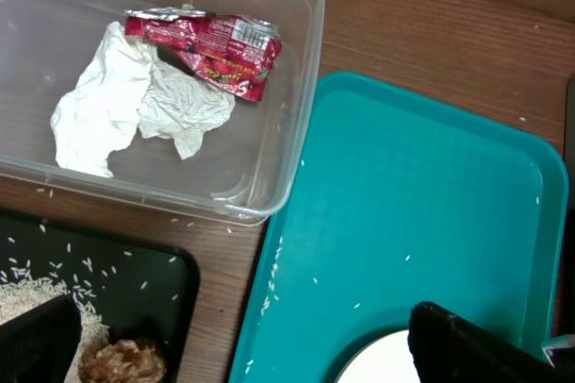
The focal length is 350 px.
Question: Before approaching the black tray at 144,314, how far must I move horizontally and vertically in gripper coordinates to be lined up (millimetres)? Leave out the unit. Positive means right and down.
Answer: [-88, 157]

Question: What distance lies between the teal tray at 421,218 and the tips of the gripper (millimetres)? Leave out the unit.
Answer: 314

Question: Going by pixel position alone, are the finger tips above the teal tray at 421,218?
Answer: no

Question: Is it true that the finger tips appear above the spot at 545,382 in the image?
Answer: yes

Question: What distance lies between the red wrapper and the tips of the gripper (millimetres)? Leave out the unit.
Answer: 277

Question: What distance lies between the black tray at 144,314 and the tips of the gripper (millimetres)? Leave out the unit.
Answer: 236

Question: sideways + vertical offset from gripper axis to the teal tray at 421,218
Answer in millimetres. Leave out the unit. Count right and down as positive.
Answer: [180, 107]

